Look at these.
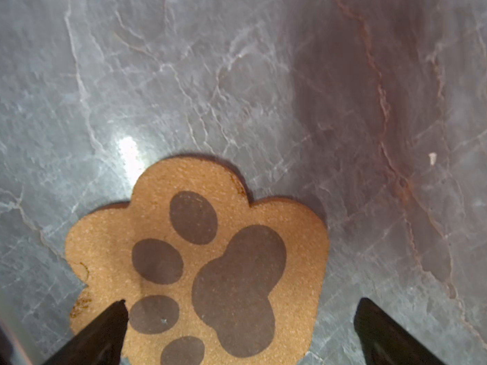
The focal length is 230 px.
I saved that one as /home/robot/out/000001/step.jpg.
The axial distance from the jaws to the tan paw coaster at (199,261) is 0.021 m.
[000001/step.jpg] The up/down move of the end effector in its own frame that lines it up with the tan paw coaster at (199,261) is 0.006 m up.
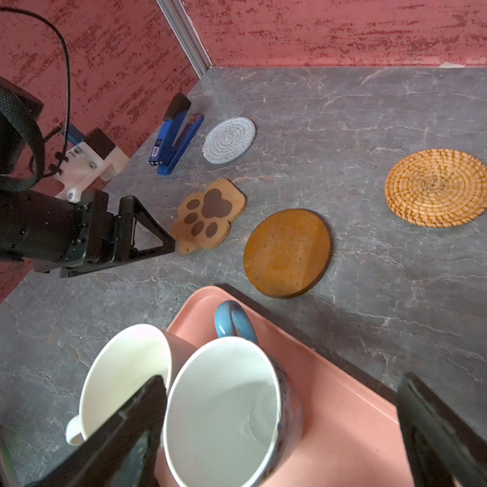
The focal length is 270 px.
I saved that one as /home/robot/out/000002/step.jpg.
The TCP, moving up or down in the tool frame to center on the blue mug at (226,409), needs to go 0.148 m down.
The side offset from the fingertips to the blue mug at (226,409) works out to 0.043 m left.
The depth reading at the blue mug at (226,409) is 0.241 m.
